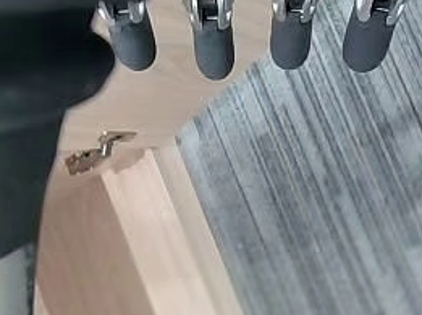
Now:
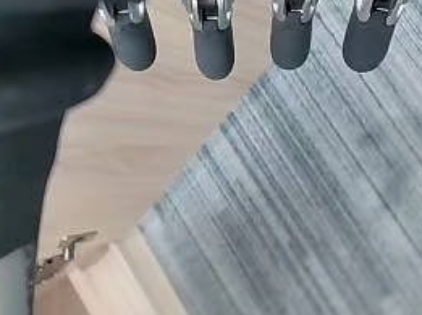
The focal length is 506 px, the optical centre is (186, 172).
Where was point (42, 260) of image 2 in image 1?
[79, 153]
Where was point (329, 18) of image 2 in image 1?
out of view
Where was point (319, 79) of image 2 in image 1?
hidden
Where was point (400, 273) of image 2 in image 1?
out of view
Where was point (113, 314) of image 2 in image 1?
[139, 219]
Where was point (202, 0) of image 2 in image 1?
on the gripper
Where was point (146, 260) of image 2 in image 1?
[178, 174]
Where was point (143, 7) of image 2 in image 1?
on the gripper
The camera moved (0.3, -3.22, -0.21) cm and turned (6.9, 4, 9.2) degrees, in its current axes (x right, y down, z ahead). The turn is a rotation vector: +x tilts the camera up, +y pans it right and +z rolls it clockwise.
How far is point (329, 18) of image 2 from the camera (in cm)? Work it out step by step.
Same point in image 1: out of view, so can't triangulate
Depth by eye ≈ 63.7 cm
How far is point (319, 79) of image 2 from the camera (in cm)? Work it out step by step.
Same point in image 1: hidden, so can't triangulate
Depth by eye ≈ 65.0 cm
